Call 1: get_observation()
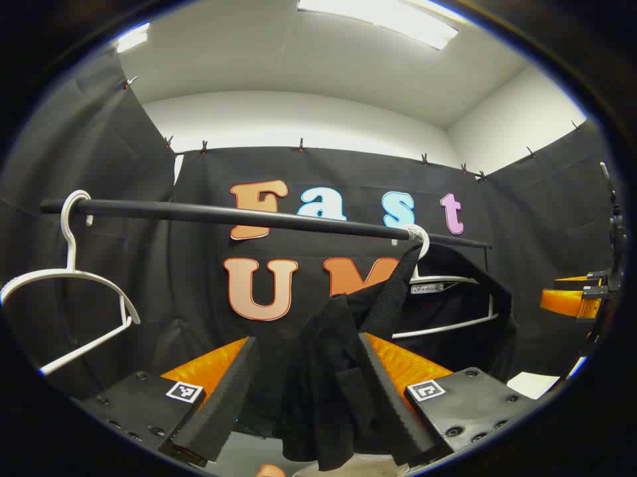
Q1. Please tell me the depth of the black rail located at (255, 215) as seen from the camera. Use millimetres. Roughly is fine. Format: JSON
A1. {"value_mm": 204}

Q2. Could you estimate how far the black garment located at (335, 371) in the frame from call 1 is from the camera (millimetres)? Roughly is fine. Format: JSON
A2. {"value_mm": 247}

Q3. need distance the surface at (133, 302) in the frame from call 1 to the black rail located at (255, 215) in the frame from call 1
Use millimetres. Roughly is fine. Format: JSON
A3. {"value_mm": 748}

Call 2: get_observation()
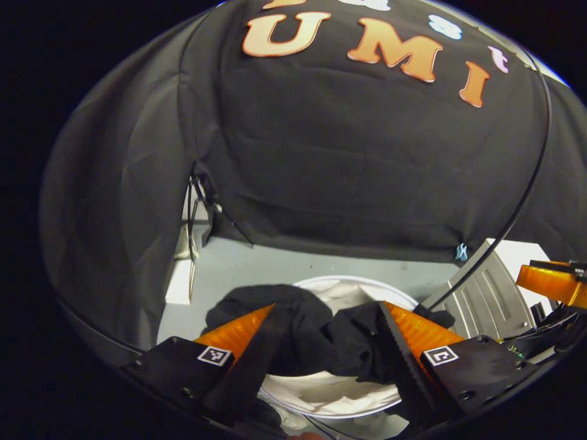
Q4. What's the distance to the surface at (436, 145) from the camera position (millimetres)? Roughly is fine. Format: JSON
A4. {"value_mm": 591}

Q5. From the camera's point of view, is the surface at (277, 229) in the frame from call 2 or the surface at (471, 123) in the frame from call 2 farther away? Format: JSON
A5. {"value": "surface at (277, 229) in the frame from call 2"}

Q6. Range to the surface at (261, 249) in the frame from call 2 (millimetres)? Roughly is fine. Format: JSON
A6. {"value_mm": 1072}

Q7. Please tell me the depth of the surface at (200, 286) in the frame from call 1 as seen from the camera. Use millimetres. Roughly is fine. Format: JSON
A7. {"value_mm": 827}

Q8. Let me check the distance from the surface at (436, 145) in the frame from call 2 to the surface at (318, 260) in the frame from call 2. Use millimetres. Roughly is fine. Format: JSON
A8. {"value_mm": 883}

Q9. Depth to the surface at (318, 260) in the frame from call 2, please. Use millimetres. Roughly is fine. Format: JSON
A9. {"value_mm": 1047}

